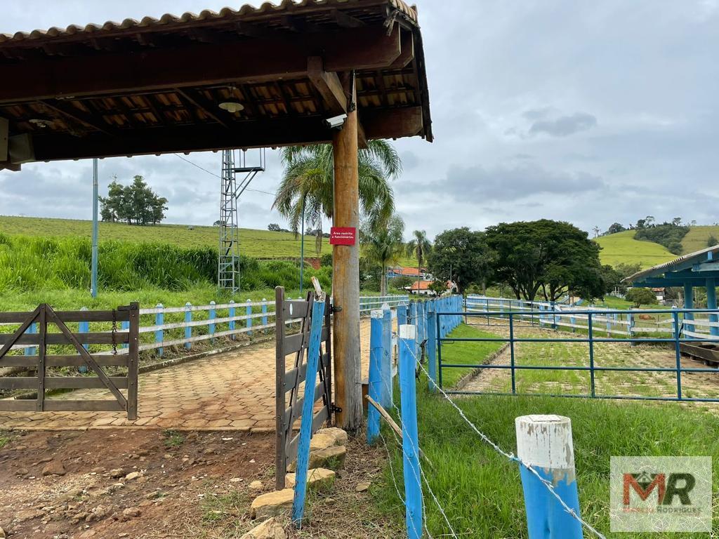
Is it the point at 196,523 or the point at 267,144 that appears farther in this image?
the point at 267,144

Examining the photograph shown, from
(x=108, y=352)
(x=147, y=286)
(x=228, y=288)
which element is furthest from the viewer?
(x=228, y=288)

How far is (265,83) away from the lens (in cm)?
569

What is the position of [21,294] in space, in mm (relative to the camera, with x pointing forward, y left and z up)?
(11922, 8535, -629)

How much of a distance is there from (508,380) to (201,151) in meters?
7.11

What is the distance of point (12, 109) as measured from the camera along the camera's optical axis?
651 cm

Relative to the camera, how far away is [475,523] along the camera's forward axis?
2.98 meters

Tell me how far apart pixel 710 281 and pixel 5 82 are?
66.6 feet

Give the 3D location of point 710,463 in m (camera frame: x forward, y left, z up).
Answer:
(3.66, -2.72, -1.50)

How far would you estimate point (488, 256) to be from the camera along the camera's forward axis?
136ft

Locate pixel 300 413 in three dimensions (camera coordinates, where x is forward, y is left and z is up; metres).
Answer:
(4.02, 0.51, -1.22)

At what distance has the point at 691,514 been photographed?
3.06 meters

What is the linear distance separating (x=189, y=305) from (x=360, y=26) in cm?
825

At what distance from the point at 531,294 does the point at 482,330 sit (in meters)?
23.1

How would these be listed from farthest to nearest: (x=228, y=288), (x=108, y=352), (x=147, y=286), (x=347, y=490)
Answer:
1. (x=228, y=288)
2. (x=147, y=286)
3. (x=108, y=352)
4. (x=347, y=490)

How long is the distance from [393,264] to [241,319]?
86.8ft

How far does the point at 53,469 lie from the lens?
4.44 m

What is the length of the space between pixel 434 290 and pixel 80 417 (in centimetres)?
3508

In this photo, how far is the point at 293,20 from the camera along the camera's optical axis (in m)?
4.26

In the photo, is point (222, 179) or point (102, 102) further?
point (222, 179)

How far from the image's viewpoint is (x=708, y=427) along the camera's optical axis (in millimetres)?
5090

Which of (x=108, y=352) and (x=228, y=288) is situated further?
(x=228, y=288)

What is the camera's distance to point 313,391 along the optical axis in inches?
138
